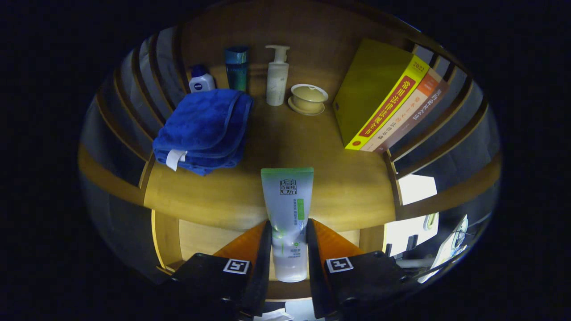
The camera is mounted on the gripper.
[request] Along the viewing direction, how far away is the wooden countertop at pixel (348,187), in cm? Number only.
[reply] 28.6
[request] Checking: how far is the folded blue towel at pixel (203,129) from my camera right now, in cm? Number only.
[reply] 21.3
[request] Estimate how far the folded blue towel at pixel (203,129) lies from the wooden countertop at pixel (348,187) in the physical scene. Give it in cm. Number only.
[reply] 30.6
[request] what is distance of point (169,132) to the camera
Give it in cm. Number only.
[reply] 20.9
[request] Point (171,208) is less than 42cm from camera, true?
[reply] Yes.
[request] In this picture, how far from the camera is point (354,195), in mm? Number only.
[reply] 279
